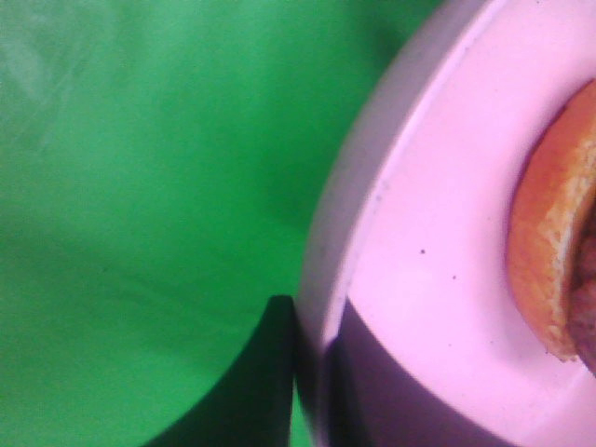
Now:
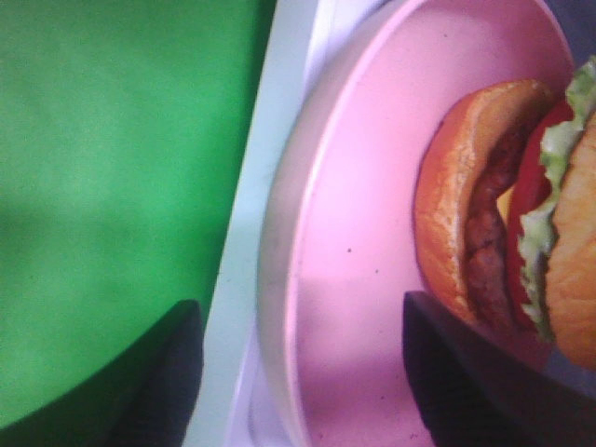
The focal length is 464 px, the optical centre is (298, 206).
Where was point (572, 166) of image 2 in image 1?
out of view
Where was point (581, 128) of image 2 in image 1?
out of view
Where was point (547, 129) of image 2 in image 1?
out of view
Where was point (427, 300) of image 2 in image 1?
on the gripper
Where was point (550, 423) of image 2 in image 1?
on the gripper
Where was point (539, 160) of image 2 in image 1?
out of view
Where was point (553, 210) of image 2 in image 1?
out of view
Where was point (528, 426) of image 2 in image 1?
on the gripper
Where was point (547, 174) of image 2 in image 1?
out of view
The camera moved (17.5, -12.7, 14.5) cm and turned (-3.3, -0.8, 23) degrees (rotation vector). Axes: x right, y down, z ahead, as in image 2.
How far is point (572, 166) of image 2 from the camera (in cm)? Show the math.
In image 1: out of view, so can't triangulate
Estimated depth ≈ 16.0 cm
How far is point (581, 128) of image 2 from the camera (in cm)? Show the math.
In image 1: out of view, so can't triangulate
Estimated depth ≈ 16.3 cm
